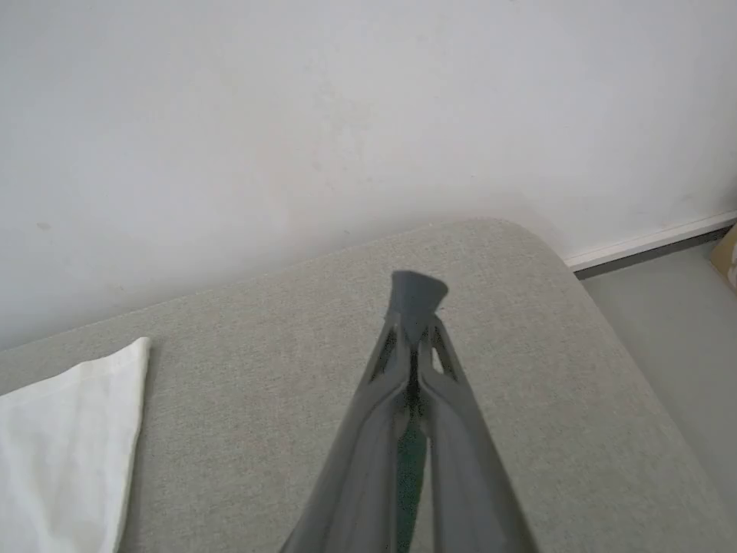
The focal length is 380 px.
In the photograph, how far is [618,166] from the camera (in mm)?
466

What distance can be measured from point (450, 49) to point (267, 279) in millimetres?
265

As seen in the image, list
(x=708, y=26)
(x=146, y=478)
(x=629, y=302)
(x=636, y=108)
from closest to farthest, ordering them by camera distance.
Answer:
(x=146, y=478) → (x=708, y=26) → (x=636, y=108) → (x=629, y=302)

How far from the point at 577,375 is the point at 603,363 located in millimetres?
24

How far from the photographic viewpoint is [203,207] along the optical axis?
419mm

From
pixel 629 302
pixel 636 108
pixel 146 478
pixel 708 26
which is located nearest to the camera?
pixel 146 478

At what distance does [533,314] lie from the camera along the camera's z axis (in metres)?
0.287

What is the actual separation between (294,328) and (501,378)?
0.167 metres

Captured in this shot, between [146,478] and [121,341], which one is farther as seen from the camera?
[121,341]

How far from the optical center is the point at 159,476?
262 mm

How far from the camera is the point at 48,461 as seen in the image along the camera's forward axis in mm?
284

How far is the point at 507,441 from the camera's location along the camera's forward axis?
0.763ft

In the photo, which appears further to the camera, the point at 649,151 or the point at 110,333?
the point at 649,151

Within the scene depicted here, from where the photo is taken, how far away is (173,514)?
24.5 cm

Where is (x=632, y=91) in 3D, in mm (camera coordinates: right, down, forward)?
(290, -205, 380)

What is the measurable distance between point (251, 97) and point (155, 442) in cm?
27.8

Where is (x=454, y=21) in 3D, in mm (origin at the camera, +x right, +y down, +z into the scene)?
(71, -213, 305)

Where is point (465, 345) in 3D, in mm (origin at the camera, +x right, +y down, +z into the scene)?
(73, 52, 278)

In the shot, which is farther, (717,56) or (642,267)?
(642,267)

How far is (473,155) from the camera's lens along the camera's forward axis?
1.375 feet

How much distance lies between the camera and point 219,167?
384 mm

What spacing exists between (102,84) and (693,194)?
754 millimetres
